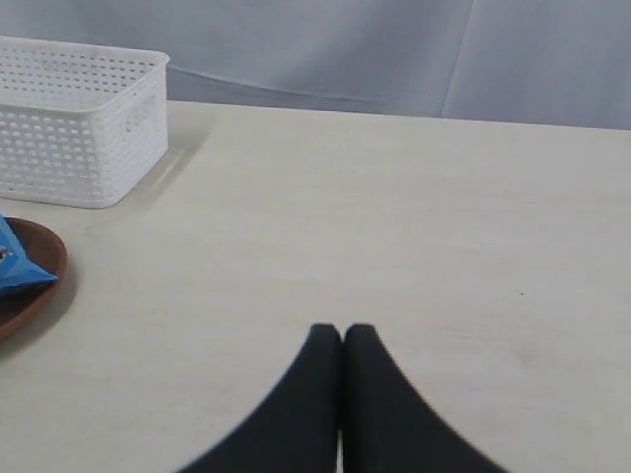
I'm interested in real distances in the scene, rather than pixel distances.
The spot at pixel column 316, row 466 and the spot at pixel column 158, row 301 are 35.7 centimetres apart.
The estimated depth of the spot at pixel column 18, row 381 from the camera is 34.8 centimetres.
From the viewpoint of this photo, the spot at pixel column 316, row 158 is 58.8 centimetres away.
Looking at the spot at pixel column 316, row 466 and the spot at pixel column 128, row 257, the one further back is the spot at pixel column 128, row 257.
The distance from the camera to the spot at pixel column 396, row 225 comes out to 49.2 centimetres.
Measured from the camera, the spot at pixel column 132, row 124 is 49.4 centimetres away.
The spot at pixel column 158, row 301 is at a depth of 40.7 centimetres.
